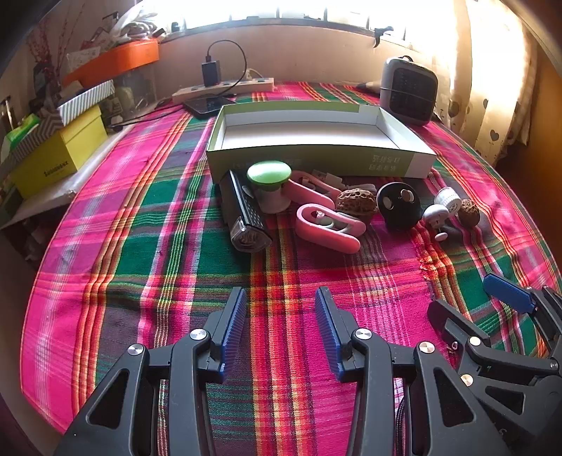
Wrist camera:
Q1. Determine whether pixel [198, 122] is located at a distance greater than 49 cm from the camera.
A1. No

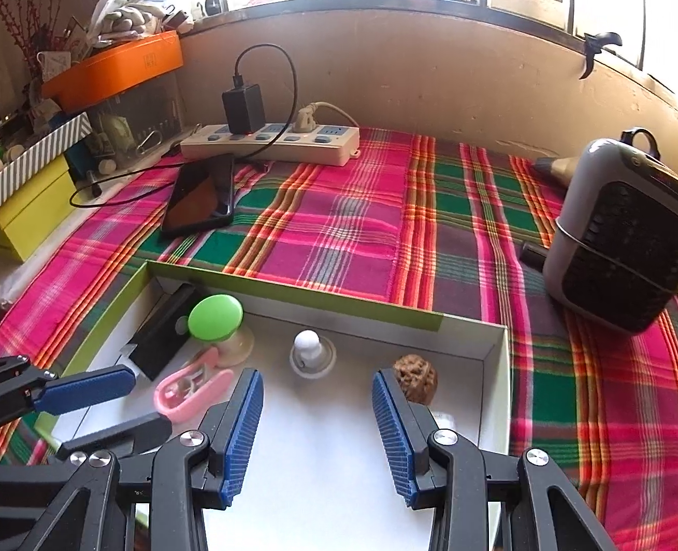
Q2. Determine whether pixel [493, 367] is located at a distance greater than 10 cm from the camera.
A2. Yes

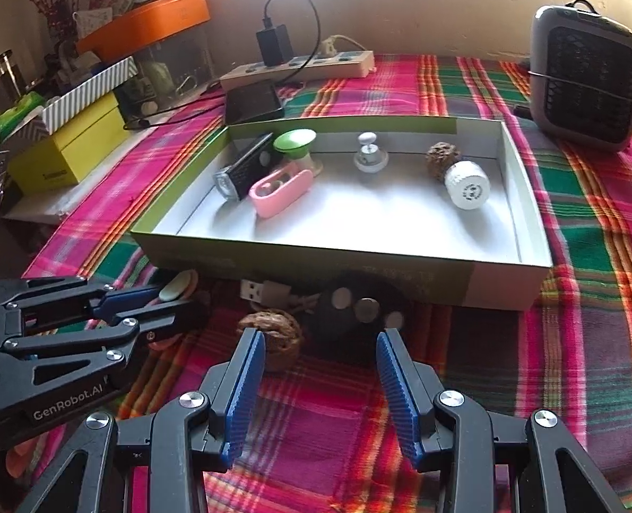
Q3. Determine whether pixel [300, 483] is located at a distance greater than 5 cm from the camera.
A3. Yes

